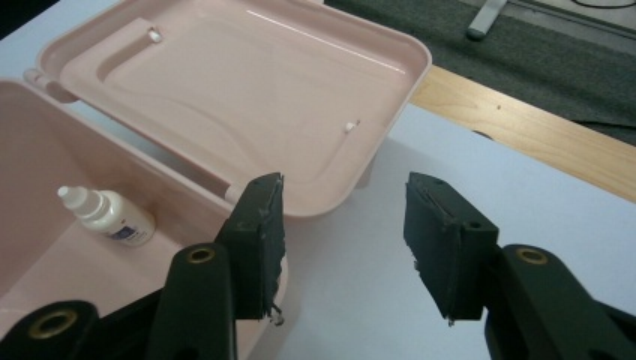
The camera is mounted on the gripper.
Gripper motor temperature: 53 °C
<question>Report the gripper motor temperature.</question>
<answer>53 °C</answer>
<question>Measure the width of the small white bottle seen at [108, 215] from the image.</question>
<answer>About 3 cm, judging by the image.</answer>
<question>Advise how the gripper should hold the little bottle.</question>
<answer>Gently, around its body</answer>
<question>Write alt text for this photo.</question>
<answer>A robot gripper reaches over a table beside an open plastic box with a small bottle inside.</answer>
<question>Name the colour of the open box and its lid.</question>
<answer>Pale pink</answer>
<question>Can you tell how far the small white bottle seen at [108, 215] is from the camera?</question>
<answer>22 cm or so.</answer>
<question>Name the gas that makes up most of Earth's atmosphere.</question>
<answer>Nitrogen</answer>
